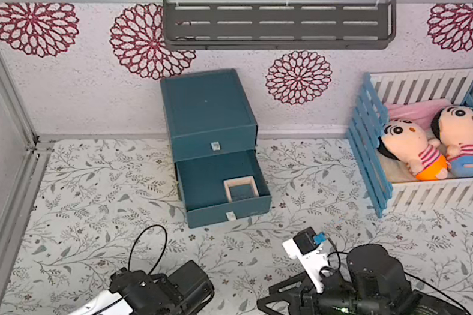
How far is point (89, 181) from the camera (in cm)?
115.0
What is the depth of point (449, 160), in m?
1.054
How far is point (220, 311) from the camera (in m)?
0.928
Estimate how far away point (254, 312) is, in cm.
92.3
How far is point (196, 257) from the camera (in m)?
1.004
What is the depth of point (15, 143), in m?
1.241
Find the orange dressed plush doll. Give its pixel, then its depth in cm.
(424, 158), 104.3 cm
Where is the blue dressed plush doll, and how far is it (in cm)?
(458, 128), 104.1 cm
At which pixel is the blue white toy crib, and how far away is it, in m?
(430, 139), 1.089 m
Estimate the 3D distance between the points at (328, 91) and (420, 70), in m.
0.230
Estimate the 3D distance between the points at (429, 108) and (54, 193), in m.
0.977
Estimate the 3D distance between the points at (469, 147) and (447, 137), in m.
0.052
